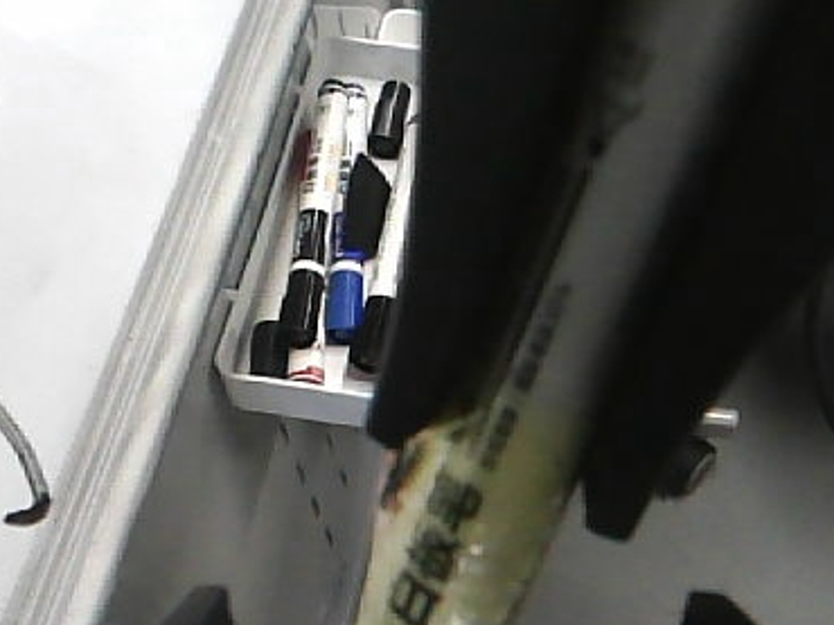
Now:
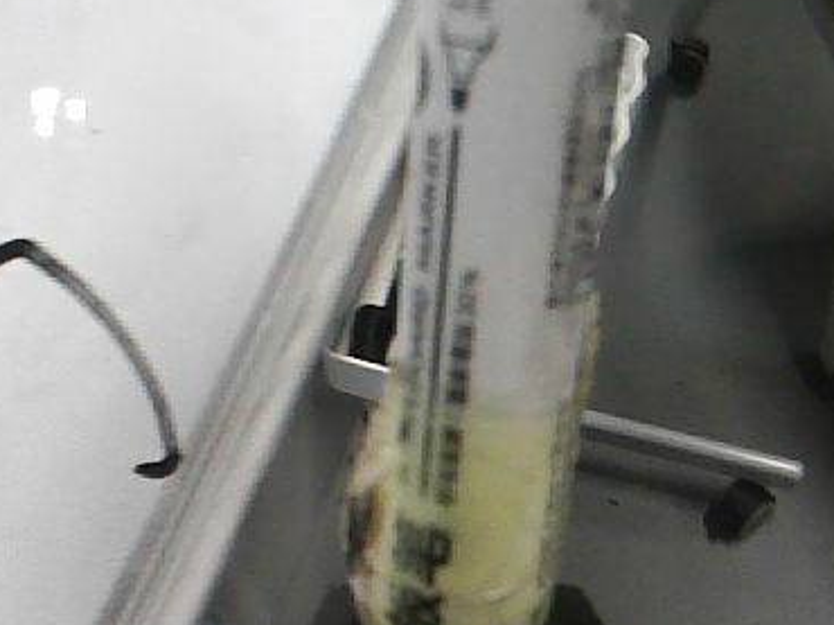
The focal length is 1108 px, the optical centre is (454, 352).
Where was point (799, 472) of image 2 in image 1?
[734, 420]
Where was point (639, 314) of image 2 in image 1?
hidden
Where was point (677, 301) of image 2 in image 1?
hidden
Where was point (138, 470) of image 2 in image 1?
[7, 520]
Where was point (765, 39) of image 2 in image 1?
hidden
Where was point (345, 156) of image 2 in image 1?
[195, 181]
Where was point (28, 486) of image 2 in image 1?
out of view
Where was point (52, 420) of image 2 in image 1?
out of view
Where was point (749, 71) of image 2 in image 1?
hidden
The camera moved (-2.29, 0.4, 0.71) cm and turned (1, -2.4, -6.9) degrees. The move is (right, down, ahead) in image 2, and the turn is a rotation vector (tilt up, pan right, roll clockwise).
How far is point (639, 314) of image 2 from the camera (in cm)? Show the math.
Same point in image 1: hidden, so can't triangulate
Depth ≈ 132.9 cm
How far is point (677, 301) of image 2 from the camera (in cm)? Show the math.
Same point in image 1: hidden, so can't triangulate
Depth ≈ 133.9 cm
